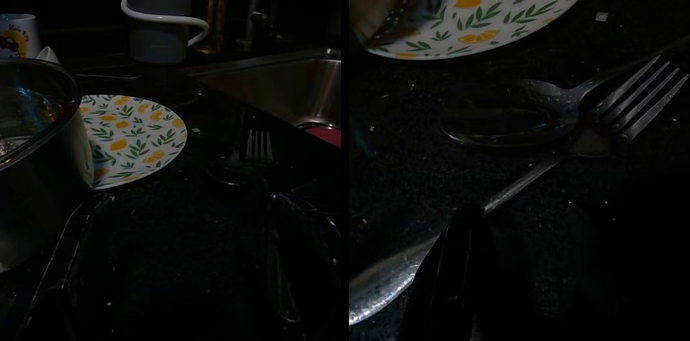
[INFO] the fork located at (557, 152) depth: 119mm
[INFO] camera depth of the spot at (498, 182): 117mm
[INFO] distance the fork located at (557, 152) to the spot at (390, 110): 84mm
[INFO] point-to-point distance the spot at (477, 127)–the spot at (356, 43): 92mm
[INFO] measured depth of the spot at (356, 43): 152mm
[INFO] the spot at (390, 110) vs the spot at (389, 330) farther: the spot at (390, 110)
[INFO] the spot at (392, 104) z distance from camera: 139mm
